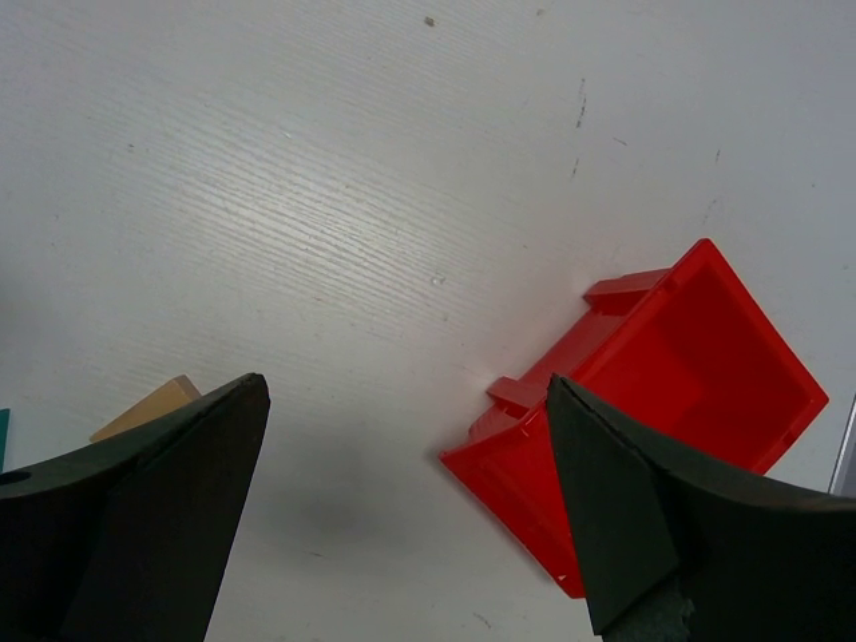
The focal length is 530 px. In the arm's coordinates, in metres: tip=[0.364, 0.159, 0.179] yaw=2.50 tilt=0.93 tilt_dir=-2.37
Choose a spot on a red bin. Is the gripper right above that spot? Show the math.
Red bin: pixel (515, 482)
Going straight down, the gripper lands at: (360, 364)
Gap right in the picture ≈ 0.083 m
Gap up in the picture ≈ -0.064 m
Picture right, in the arm's axes = (cos(yaw), sin(yaw)) = (cos(2.50), sin(2.50)) = (-0.801, 0.598)
Picture up, in the arm's axes = (-sin(yaw), cos(yaw)) = (-0.598, -0.801)
Move = gap right · picture right + gap up · picture up = 0.083 · (-0.801, 0.598) + (-0.064) · (-0.598, -0.801) = (-0.028, 0.101) m
Target = tip + move = (0.364, 0.159) + (-0.028, 0.101) = (0.336, 0.260) m
Length of the move = √((-0.028)² + 0.101²) = 0.105 m
Lined up (within 0.02 m)? 0.105 ≥ 0.02, so no
